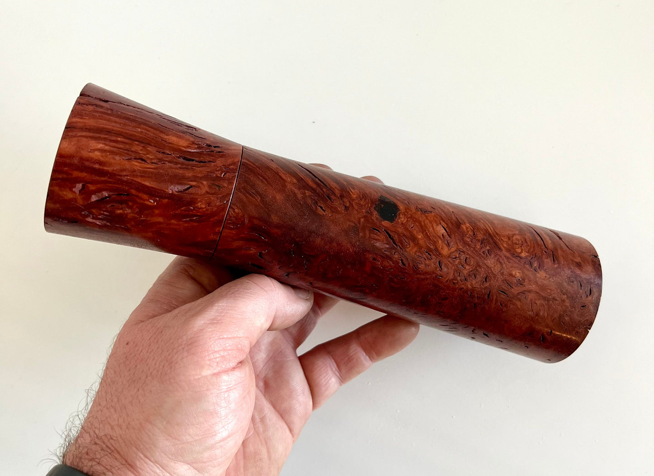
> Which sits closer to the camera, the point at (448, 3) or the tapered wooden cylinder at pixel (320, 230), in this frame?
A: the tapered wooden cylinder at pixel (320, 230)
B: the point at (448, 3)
A: the tapered wooden cylinder at pixel (320, 230)
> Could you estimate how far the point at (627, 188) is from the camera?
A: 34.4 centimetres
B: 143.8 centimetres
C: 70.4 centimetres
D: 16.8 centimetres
A: 34.4 centimetres
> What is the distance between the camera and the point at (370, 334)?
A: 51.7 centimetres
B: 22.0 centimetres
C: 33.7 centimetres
C: 33.7 centimetres
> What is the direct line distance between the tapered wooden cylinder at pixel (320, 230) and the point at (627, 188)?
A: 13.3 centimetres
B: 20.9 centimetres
B: 20.9 centimetres
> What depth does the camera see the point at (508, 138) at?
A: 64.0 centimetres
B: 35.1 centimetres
B: 35.1 centimetres
